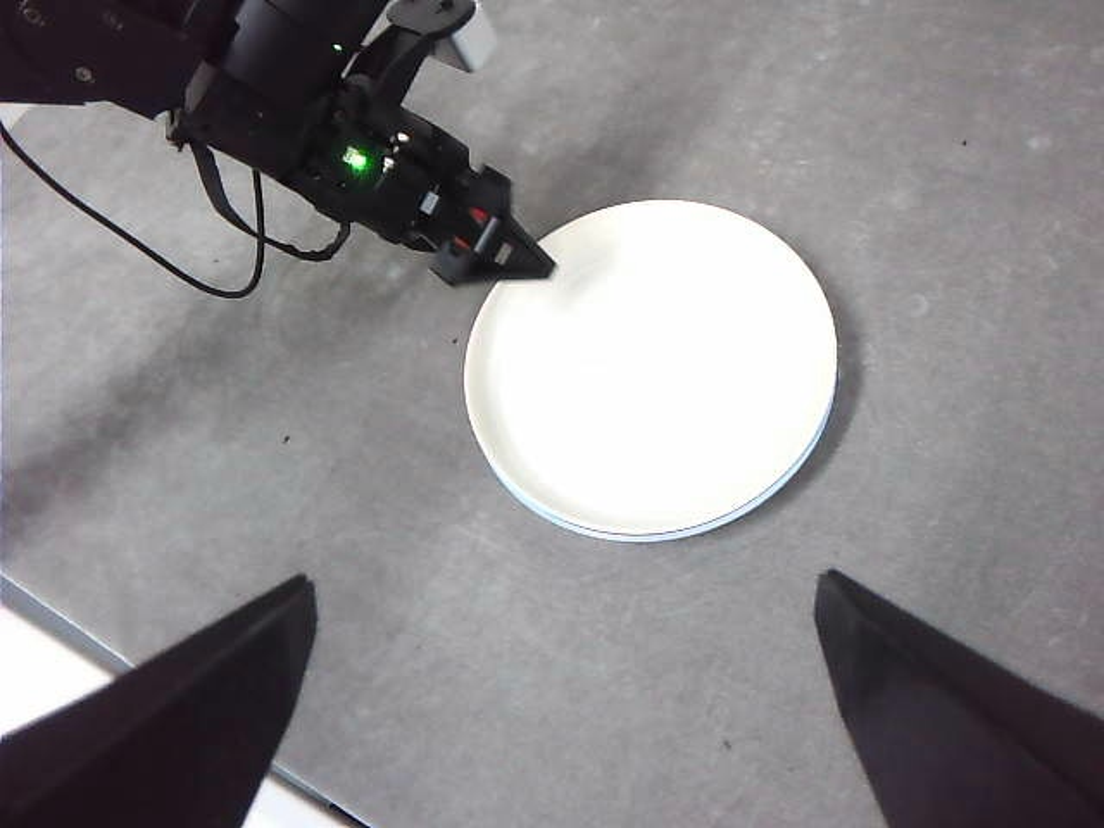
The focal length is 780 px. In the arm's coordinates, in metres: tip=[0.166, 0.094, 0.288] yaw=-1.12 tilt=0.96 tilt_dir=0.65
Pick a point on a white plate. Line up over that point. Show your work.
White plate: at (649, 388)
Going straight down, the gripper lands at: (727, 797)
Error right in the picture ≈ -0.021 m
Error up in the picture ≈ 0.209 m
Picture right, in the arm's axes = (cos(yaw), sin(yaw)) = (cos(-1.12), sin(-1.12)) = (0.436, -0.900)
Picture up, in the arm's axes = (-sin(yaw), cos(yaw)) = (0.900, 0.436)
Move = error right × picture right + error up × picture up = -0.021 × (0.436, -0.900) + 0.209 × (0.900, 0.436) = (0.179, 0.110) m
Target = tip + move = (0.166, 0.094) + (0.179, 0.110) = (0.345, 0.204) m
Length of the move = √(0.179² + 0.110²) = 0.210 m
Lined up to begin with (within 0.02 m)? 0.210 ≥ 0.02, so no
